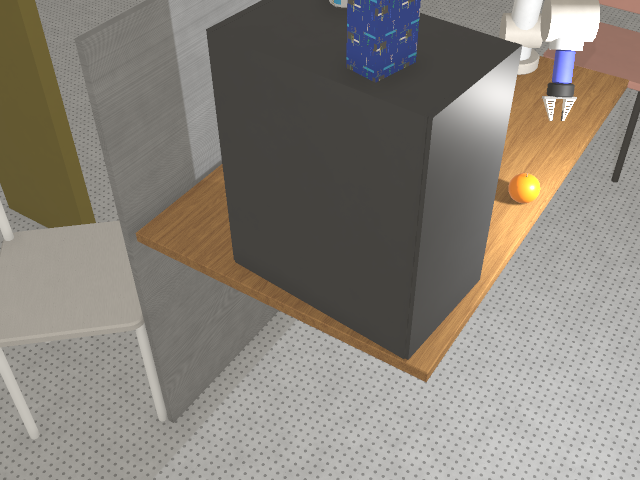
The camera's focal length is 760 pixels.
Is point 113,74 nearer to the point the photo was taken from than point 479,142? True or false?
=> false
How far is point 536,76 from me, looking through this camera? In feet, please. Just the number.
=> 7.6
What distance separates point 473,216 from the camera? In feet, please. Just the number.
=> 4.8
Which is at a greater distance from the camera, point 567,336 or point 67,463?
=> point 567,336
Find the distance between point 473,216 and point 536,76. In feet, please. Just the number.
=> 3.4
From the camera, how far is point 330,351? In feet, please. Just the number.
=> 8.2
